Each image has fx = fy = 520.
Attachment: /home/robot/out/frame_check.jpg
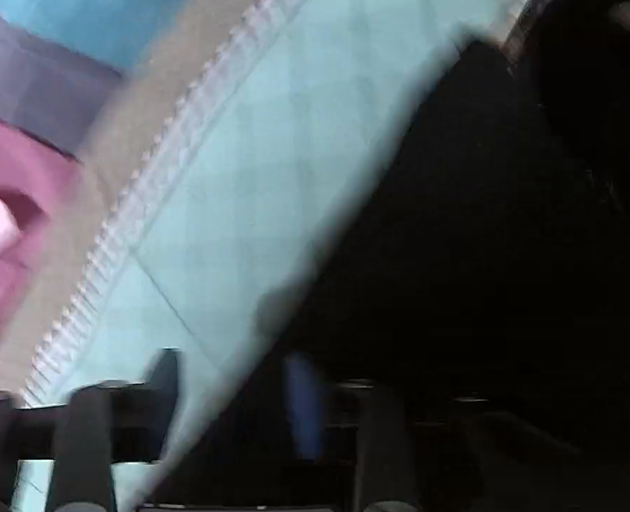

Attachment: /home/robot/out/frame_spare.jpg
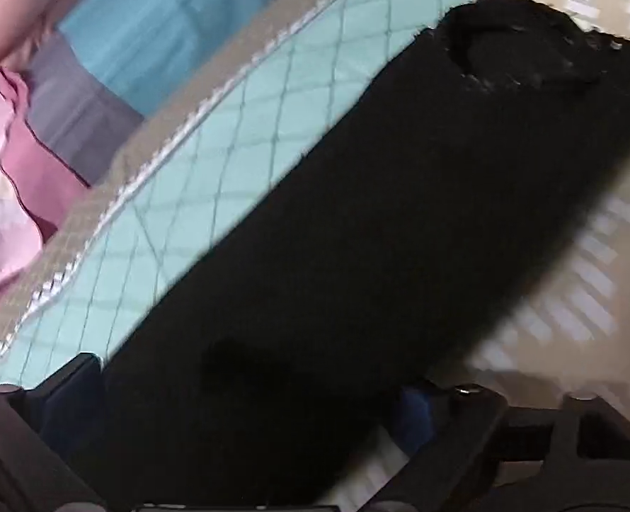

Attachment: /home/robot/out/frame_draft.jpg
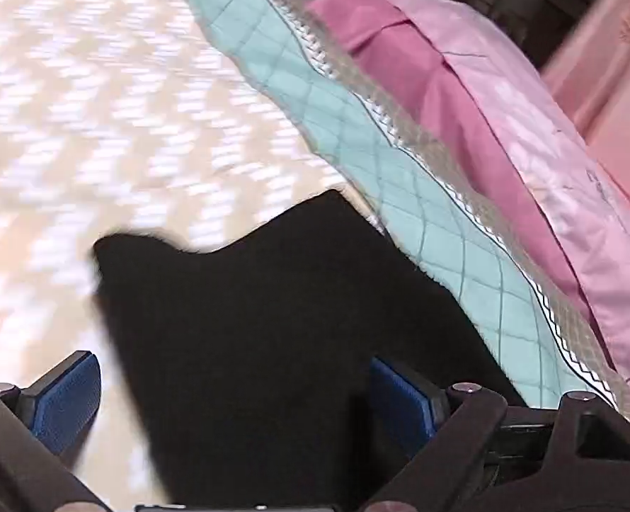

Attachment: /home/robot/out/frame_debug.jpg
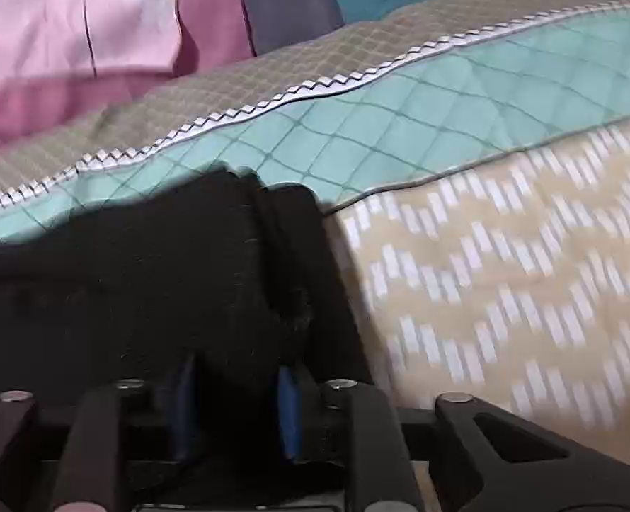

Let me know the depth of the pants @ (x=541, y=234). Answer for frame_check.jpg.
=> About 14.0 centimetres.
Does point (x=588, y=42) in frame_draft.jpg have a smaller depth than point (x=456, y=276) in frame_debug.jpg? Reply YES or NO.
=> NO.
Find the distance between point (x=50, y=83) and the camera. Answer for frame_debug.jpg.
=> About 68.8 centimetres.
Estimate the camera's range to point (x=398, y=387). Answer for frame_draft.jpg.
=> About 11.8 centimetres.
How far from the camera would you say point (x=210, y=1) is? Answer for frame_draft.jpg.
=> About 35.5 centimetres.
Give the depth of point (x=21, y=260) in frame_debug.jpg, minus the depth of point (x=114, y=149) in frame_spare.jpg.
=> -48.6 centimetres.
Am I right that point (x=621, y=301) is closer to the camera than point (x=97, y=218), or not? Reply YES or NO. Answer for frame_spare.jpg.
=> YES.
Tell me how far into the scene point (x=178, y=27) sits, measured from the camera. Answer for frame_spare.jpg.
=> About 63.8 centimetres.
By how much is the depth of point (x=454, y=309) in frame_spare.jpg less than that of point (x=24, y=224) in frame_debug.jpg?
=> 14.9 centimetres.
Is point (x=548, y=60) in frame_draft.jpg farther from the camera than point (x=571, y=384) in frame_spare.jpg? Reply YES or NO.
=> YES.
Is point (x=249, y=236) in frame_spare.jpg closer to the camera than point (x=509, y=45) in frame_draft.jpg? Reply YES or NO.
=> YES.
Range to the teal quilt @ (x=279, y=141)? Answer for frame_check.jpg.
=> About 19.1 centimetres.
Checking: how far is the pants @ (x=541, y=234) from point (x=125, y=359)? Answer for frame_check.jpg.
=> About 18.1 centimetres.
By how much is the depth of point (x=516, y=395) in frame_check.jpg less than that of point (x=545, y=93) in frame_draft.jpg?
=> 89.1 centimetres.
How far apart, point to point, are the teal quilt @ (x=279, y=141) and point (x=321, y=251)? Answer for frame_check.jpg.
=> About 4.5 centimetres.
